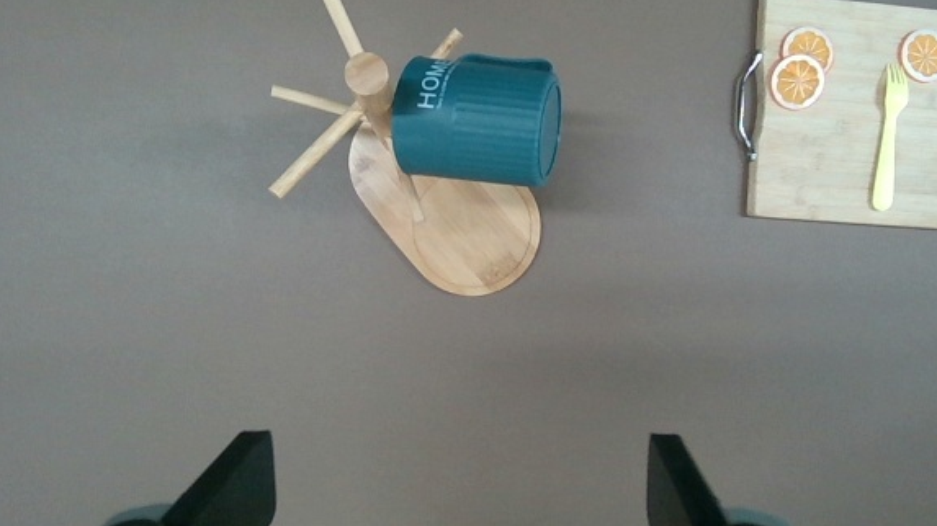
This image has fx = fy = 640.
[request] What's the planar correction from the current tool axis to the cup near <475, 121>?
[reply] left by 0.01 m, up by 0.11 m
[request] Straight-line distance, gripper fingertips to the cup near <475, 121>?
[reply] 0.26 m
